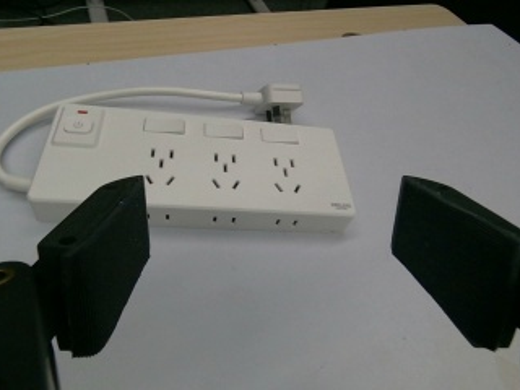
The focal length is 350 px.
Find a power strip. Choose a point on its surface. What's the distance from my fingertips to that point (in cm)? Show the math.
Where the fingertips would meet: at (278, 218), depth ≈ 11.4 cm
Power strip: at (239, 174), depth ≈ 24.6 cm
Forward = object depth - fingertip depth = 24.6 - 11.4 = 13.2 cm
Right of the fingertips ≈ -1.6 cm
Down from the fingertips ≈ -2.2 cm
Total distance = sqrt(forward^2 + right^2 + down^2) = sqrt(13.2^2 + (-1.6)^2 + (-2.2)^2) = 13.5 cm
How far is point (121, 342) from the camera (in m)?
0.19
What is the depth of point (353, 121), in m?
0.34
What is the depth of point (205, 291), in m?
0.22
